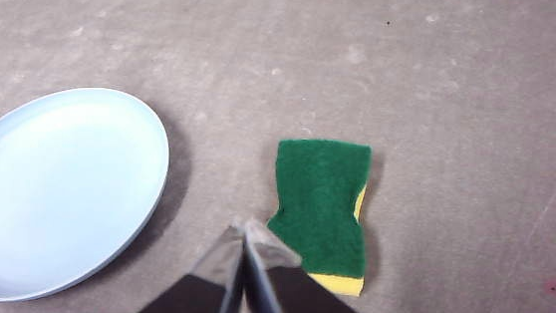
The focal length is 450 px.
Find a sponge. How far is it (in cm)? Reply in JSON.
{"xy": [322, 172], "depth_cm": 30.6}
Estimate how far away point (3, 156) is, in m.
0.397
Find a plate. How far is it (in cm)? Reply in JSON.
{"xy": [56, 186], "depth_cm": 37.7}
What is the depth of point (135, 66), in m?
0.467
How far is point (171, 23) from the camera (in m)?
0.501
